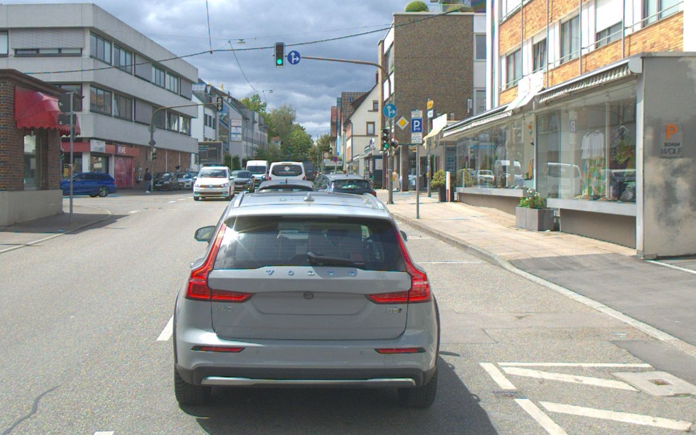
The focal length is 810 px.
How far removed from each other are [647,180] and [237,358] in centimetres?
1122

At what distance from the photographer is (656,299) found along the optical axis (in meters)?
10.6

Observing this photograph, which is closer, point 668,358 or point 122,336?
point 668,358

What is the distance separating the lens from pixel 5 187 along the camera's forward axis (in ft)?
74.2

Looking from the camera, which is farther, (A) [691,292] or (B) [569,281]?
(B) [569,281]

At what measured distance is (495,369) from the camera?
7.10 m

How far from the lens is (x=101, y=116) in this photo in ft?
191

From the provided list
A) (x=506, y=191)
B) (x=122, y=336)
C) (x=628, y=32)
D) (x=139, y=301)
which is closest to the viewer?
(x=122, y=336)

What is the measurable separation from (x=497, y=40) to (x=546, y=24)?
6.88 metres

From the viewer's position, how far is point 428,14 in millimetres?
51955

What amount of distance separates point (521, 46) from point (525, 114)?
11.2 m

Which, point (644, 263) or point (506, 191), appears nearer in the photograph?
point (644, 263)

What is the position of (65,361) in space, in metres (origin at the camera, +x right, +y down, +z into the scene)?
(-2.48, 1.21, 7.11)

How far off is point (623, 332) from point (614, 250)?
267 inches

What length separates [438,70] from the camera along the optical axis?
52162 mm

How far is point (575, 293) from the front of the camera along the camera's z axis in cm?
1142

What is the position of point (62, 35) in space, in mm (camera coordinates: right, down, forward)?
(-19779, -11990, 55228)

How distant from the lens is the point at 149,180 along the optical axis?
56970 millimetres

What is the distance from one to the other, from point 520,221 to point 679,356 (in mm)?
14395

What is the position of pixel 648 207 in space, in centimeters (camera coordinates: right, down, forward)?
(521, -18, 1441)

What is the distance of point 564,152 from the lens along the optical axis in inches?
789

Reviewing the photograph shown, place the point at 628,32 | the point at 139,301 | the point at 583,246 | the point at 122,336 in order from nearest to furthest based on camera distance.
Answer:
1. the point at 122,336
2. the point at 139,301
3. the point at 583,246
4. the point at 628,32

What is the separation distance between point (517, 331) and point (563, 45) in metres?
20.6
